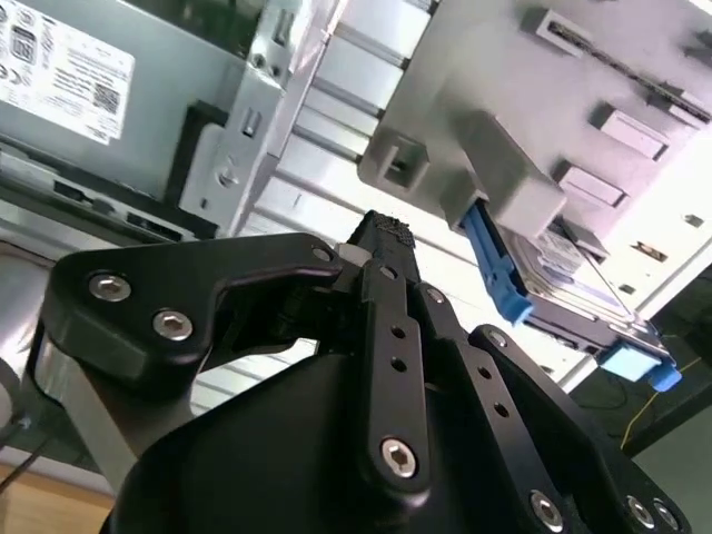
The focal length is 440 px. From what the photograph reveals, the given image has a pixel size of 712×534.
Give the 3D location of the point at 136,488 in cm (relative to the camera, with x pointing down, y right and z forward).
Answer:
(2.7, -2.6, 5.3)

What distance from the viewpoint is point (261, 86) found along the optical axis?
0.553 ft

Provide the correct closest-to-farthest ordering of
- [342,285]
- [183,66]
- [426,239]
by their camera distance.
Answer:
[342,285] < [183,66] < [426,239]

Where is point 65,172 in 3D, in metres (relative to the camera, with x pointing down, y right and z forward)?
(-0.042, -0.131, 0.198)

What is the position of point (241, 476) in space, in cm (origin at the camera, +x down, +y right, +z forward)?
(2.8, -1.5, 5.8)

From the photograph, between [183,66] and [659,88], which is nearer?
[183,66]

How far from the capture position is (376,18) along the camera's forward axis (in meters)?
0.304

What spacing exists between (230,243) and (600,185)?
33.5 cm

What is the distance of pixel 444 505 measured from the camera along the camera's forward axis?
0.066 meters

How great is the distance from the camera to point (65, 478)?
35.18 inches

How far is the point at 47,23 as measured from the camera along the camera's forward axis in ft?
0.563

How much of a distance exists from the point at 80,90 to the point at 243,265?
5.88 inches

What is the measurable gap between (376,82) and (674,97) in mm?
203

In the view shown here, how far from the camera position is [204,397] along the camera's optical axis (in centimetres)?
52.1

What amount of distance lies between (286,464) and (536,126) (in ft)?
1.093

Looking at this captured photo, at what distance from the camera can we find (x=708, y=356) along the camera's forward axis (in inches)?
54.73

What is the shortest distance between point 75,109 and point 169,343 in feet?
0.564

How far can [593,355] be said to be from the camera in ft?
0.838

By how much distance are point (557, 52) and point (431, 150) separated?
0.109 meters

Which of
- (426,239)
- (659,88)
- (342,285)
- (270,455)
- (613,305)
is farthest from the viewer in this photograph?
(426,239)

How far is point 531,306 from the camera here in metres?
0.227

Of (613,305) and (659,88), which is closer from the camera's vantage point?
(613,305)

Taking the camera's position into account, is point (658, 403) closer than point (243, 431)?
No
